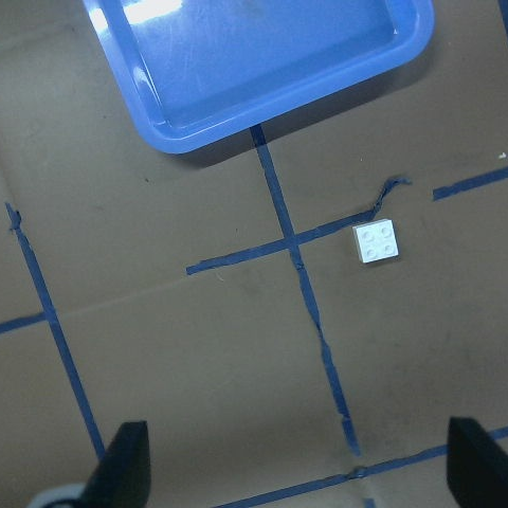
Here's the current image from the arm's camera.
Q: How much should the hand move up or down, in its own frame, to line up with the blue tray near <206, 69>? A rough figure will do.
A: 19cm up
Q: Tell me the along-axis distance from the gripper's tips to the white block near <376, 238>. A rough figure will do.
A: 28cm
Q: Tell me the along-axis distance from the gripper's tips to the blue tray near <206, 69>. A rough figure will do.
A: 30cm
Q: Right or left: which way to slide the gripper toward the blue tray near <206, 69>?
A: Left
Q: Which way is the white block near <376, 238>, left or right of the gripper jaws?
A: Right
